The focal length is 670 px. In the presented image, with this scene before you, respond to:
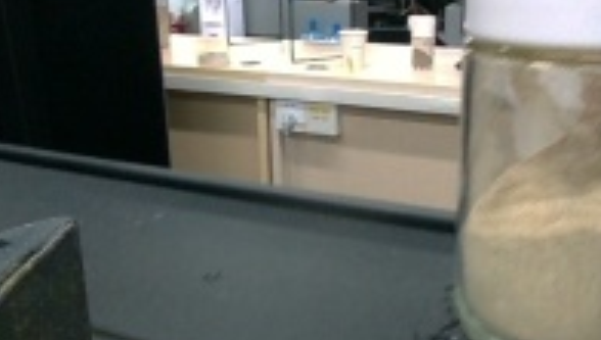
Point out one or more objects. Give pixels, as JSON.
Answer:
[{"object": "beige-powder jar", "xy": [587, 117]}]

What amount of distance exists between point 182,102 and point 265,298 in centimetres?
167.4

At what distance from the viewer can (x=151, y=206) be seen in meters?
0.262

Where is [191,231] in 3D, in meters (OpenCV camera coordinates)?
(-0.038, 0.022, 0.239)

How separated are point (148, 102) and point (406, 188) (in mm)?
631

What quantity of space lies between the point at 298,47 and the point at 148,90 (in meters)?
0.866

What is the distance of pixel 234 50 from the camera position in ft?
6.738

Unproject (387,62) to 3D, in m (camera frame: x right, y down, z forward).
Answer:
(0.231, -0.279, 1.746)

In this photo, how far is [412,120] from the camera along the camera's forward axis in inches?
59.17

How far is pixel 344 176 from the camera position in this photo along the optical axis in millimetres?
1643

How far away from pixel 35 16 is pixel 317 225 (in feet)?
3.999

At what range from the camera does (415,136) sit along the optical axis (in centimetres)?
151.1

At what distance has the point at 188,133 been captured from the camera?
1.855 metres

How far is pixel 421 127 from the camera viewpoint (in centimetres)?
149.5

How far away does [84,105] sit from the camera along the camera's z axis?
132.6 centimetres
